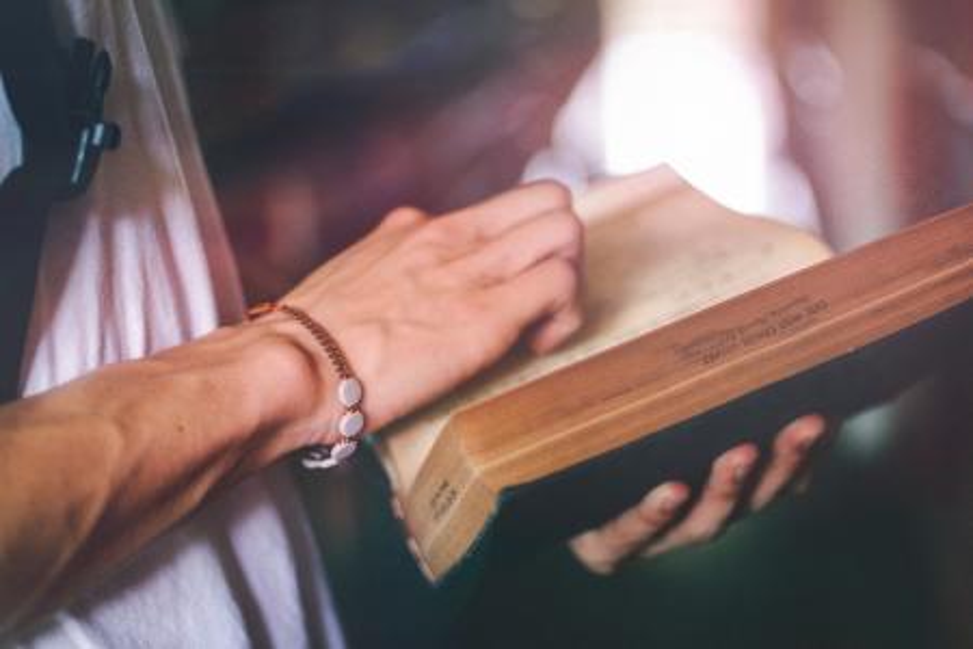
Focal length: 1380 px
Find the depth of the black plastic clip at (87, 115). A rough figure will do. 0.52 m from the camera.
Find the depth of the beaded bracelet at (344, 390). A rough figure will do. 0.56 m from the camera.
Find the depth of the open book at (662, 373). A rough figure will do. 0.50 m from the camera.
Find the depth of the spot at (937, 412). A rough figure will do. 0.66 m from the camera.
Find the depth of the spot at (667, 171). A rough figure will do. 0.66 m from the camera.
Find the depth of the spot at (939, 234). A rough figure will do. 0.54 m from the camera.
